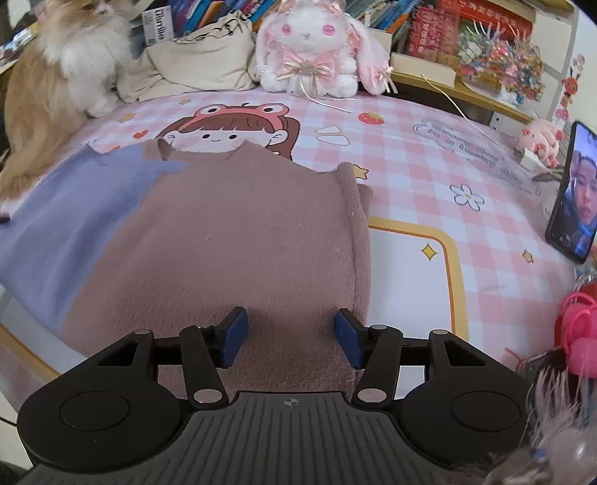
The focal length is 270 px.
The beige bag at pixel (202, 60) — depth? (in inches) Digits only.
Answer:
16.5
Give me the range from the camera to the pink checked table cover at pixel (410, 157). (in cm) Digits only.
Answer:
29.6
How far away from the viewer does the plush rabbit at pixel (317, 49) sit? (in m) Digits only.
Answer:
0.330
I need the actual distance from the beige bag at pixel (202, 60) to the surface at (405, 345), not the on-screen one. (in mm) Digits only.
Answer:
552
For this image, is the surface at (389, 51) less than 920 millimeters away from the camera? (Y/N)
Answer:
Y
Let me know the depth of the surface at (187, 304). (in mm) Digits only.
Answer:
144
